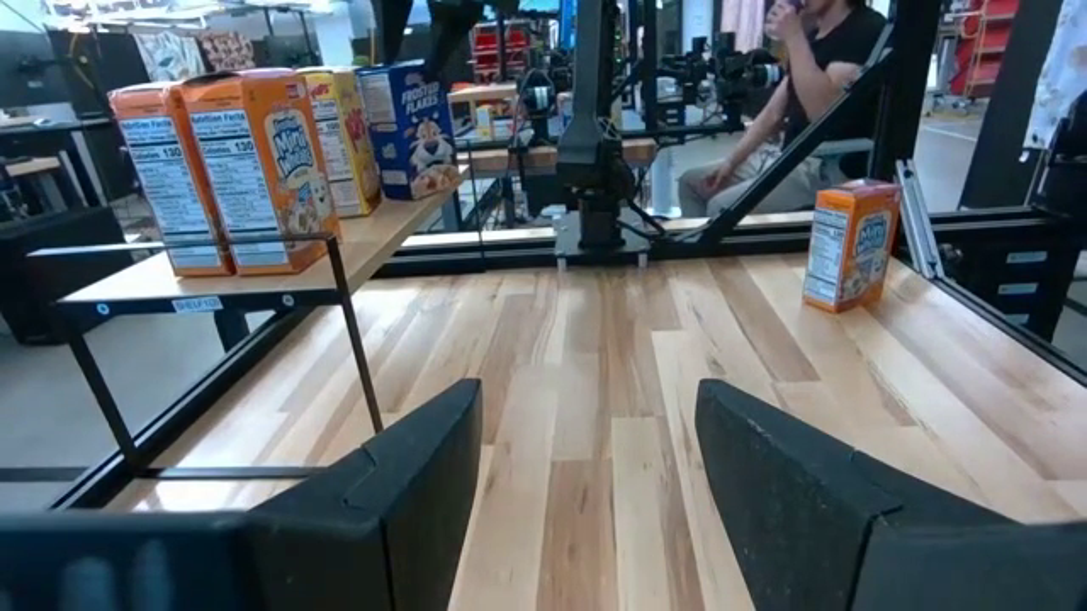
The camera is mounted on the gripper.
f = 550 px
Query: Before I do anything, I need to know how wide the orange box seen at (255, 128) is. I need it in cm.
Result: about 7.6 cm
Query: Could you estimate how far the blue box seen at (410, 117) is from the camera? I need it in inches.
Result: about 20.3 in
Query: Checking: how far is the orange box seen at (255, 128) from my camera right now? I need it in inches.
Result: about 12.8 in
